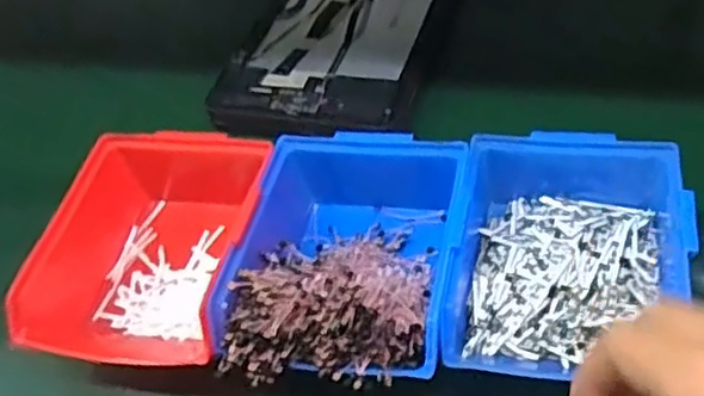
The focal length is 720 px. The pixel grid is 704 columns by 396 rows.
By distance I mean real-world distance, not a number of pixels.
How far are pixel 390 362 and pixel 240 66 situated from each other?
30.8 centimetres

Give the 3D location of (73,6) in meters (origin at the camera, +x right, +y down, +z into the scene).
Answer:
(-0.437, -0.308, 1.211)

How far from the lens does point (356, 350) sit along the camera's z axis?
37.5 cm

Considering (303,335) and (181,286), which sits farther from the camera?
(181,286)

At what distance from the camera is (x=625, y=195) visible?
1.436 feet

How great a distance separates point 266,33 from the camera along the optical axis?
0.62 m

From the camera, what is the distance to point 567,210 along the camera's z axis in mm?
435

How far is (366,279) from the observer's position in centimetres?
41.7

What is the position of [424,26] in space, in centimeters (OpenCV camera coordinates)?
(5.9, -14.1, 58.4)

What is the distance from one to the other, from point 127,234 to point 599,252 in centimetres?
30.8

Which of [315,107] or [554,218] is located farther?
[315,107]

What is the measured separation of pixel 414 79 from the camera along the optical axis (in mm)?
551

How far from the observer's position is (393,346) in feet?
1.21

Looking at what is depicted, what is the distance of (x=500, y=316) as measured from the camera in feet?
1.30

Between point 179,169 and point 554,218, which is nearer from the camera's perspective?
point 554,218

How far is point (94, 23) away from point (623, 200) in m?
1.02

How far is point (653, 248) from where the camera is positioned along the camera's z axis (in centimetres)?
40.1

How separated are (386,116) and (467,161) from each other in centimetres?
12.5

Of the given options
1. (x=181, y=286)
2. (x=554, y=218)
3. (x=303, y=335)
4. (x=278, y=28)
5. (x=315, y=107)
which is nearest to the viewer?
(x=303, y=335)

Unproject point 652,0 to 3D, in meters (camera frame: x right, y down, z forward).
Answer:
(0.387, -0.255, 0.869)

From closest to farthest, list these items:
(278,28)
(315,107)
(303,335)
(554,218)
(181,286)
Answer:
(303,335) < (554,218) < (181,286) < (315,107) < (278,28)

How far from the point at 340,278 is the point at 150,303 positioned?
0.13 metres

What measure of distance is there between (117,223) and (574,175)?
29.7 cm
